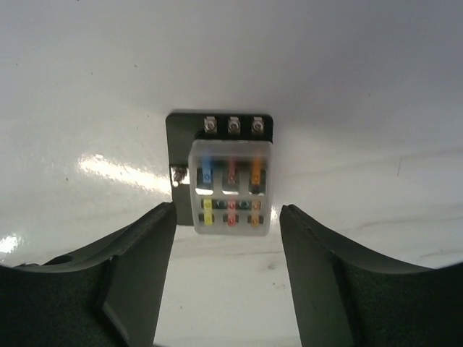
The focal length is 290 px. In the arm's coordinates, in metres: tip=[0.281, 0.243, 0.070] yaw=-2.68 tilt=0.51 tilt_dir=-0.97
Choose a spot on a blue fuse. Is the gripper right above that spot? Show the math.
Blue fuse: pixel (206, 163)
Spot straight below the gripper: (228, 188)
Gap right in the image ≈ -0.013 m
Gap up in the image ≈ 0.017 m
Image right, in the arm's axes = (cos(yaw), sin(yaw)) = (cos(-2.68), sin(-2.68)) = (-0.895, -0.445)
Image up, in the arm's axes = (-sin(yaw), cos(yaw)) = (0.445, -0.895)
Move = gap right · image right + gap up · image up = -0.013 · (-0.895, -0.445) + 0.017 · (0.445, -0.895) = (0.019, -0.009) m
New position = tip + move = (0.281, 0.243) + (0.019, -0.009) = (0.300, 0.234) m
Distance to move = √(0.019² + (-0.009)²) = 0.021 m
Lined up (within 0.02 m)? 0.021 ≥ 0.02, so no
